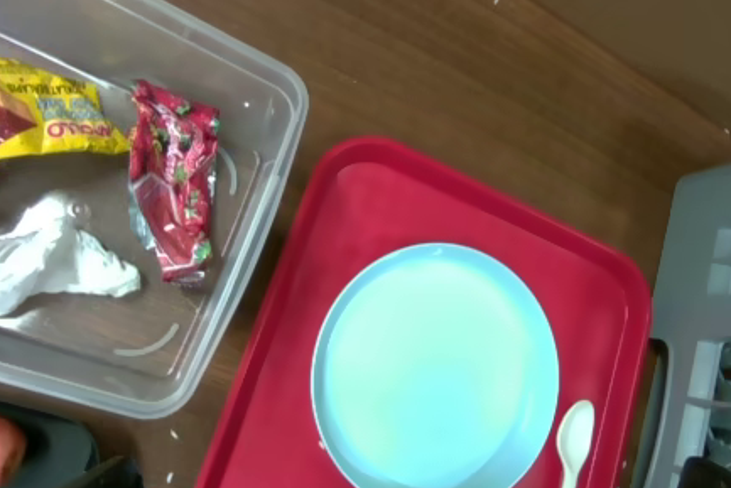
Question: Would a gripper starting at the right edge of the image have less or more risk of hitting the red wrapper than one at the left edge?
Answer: less

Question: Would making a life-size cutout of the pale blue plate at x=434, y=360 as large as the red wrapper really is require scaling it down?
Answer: yes

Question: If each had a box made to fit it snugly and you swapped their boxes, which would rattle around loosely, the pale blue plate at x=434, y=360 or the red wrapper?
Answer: the red wrapper

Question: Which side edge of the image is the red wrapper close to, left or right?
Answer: left

